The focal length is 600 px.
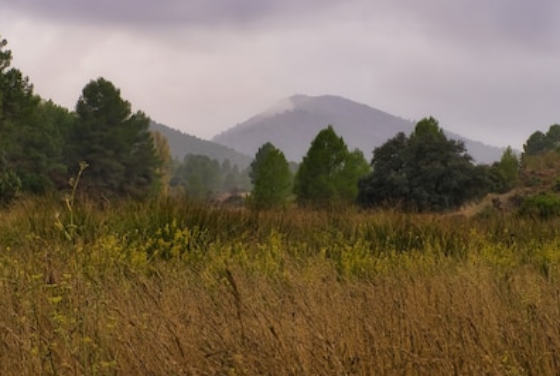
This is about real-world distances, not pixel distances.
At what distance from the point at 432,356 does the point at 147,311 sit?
2103mm

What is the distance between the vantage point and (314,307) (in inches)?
156

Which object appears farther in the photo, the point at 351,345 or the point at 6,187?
the point at 6,187

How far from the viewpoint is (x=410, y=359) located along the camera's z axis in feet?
9.54

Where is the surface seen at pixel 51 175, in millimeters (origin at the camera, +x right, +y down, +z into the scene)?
(-18850, -997, 50778)

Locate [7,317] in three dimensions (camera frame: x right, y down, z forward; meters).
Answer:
(-1.79, 0.85, 4.06)

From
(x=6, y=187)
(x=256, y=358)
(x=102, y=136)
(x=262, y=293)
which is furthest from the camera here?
(x=102, y=136)

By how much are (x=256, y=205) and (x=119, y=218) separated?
251 centimetres

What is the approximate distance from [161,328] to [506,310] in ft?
7.82

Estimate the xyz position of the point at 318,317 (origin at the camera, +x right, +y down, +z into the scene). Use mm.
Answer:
(249, 821, 3780)

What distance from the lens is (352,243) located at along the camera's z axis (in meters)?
8.49

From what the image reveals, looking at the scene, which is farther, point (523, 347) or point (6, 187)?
point (6, 187)

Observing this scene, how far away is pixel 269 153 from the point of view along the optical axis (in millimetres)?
39899

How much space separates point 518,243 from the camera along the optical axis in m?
8.84

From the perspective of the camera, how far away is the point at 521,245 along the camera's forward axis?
870 cm

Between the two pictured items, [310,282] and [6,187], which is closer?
[310,282]

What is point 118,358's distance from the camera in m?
3.34

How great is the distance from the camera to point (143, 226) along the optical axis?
8050 mm

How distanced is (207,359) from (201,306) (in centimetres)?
153

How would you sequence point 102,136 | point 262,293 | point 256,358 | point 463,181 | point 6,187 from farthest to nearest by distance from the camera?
point 102,136
point 463,181
point 6,187
point 262,293
point 256,358

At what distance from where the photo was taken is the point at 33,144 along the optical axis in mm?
54430

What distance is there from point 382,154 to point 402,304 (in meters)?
29.9

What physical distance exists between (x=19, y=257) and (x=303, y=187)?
30.6 meters
